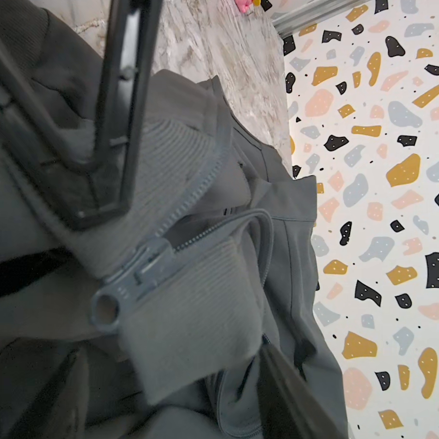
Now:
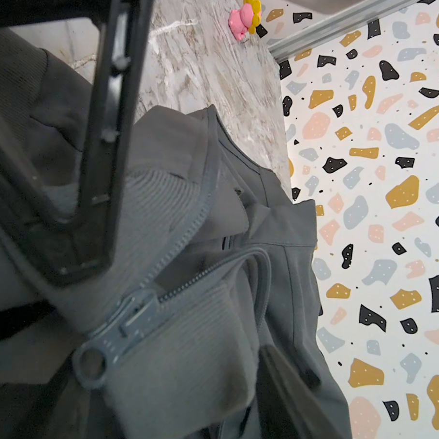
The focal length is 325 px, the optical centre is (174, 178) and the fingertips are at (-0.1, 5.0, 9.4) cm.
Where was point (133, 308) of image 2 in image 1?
[147, 257]
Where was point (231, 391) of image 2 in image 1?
[240, 340]
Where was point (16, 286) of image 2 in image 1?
[32, 231]
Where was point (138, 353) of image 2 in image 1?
[151, 300]
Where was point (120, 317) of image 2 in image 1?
[136, 265]
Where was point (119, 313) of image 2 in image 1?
[134, 260]
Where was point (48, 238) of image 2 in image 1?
[66, 180]
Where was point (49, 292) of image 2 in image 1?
[66, 237]
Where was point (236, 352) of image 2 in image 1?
[244, 304]
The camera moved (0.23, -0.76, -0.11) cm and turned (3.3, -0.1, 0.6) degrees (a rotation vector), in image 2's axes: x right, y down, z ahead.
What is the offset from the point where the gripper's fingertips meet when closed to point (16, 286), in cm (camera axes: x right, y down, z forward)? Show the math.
Same point in image 1: (32, 231)
Lens distortion: small, but non-square pixels can throw off triangulation
Depth ≈ 8.0 cm
Right of the camera ≈ -3.9 cm
Down from the camera ≈ 2.5 cm
From the fingertips = (right, down, depth) - fingertips = (-3.9, 2.5, 8.0) - (-0.1, 5.0, 9.4) = (-3.8, -2.5, -1.4) cm
Between the fingers? no
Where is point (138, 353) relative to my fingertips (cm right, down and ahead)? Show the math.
Same point in image 1: (151, 300)
Lens distortion: small, but non-square pixels can throw off triangulation
Depth ≈ 9.0 cm
Right of the camera ≈ -1.0 cm
Down from the camera ≈ 4.5 cm
From the fingertips = (right, down, depth) - fingertips = (-1.0, 4.5, 9.0) - (-0.1, 5.0, 9.4) = (-0.9, -0.5, -0.4) cm
Between the fingers? yes
